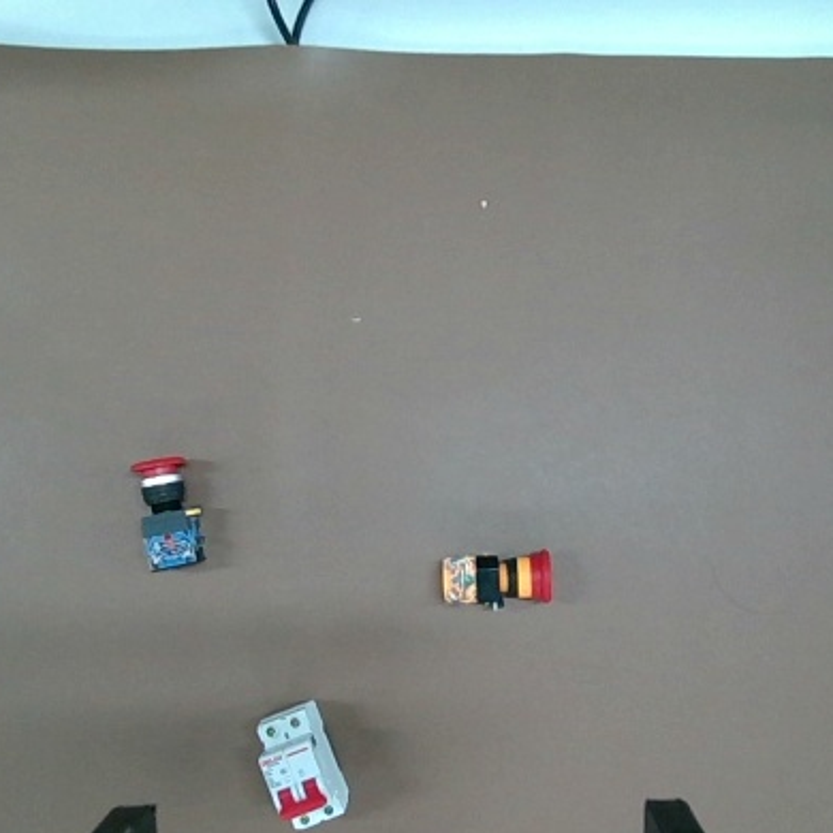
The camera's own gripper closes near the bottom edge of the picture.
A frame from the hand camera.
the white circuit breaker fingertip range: 0.402 m.
